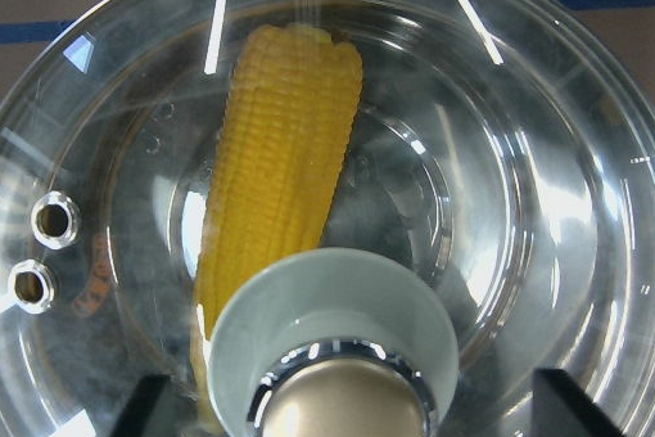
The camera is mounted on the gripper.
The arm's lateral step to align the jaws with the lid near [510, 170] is 75 mm to the right.
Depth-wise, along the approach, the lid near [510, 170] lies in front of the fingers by 94 mm.
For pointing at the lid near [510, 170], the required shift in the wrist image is up.
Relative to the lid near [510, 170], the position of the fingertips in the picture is lower.
